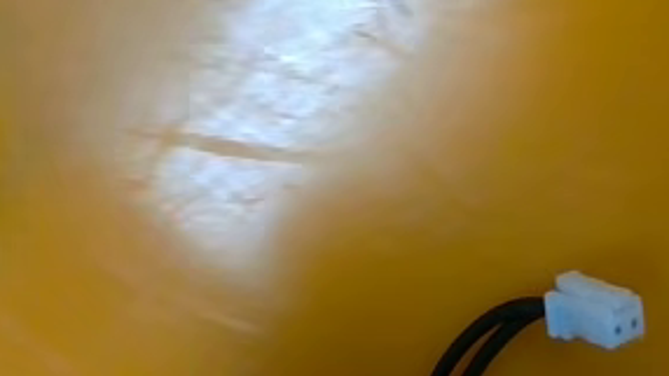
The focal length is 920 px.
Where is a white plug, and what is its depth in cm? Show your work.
Location: (578, 309)
Edges: (545, 301), (643, 320)
Apparent size = √((643 − 545)² + (320 − 301)²) = 100 px
True size ≈ 1.0 cm
Depth = focal length × true size / apparent size = 920 × 1.0 / 100 = 9.2 cm
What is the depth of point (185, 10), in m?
0.09
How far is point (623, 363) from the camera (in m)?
0.10
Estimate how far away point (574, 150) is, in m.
0.09
